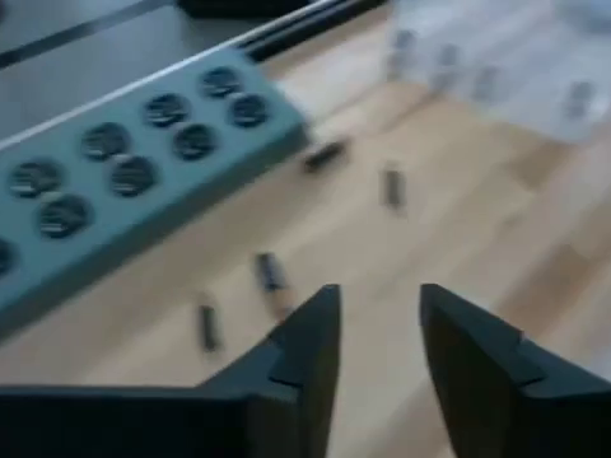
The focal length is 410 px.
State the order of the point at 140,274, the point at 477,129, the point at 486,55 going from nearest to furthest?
the point at 140,274 → the point at 477,129 → the point at 486,55

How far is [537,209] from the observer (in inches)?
14.05

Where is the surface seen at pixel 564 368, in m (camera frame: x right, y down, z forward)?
(0.040, 0.022, 0.059)

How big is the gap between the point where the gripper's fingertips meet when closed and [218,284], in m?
0.233

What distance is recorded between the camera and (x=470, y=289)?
0.322m

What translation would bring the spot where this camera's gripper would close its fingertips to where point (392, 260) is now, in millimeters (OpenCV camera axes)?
(50, 6, 225)

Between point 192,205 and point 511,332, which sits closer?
point 511,332

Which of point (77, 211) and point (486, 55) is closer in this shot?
point (77, 211)

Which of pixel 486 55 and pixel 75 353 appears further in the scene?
pixel 486 55

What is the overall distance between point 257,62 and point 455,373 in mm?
402

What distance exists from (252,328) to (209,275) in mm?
54

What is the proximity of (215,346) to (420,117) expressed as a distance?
0.283m

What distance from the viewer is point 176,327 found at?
308mm

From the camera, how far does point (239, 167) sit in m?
0.333

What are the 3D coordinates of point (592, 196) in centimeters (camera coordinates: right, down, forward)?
(27.4, -3.1, 36.5)

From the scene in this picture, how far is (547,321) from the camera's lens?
31.0 centimetres

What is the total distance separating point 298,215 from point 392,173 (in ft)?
0.311

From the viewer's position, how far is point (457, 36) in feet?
1.505

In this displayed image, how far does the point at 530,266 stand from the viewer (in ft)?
1.087

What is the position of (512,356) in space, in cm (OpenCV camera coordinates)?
(3.4, 2.1, 6.3)

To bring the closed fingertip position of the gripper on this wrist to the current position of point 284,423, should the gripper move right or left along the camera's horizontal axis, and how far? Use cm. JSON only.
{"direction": "left", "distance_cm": 2.4}

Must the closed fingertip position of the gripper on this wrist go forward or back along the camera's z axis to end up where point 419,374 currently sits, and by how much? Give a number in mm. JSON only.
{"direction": "forward", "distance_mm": 185}

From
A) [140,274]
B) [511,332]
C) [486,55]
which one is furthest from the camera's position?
[486,55]

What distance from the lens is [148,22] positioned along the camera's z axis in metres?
1.770

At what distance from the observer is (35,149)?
1.055 feet

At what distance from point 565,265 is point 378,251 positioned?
0.164m

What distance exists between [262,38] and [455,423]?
0.418m
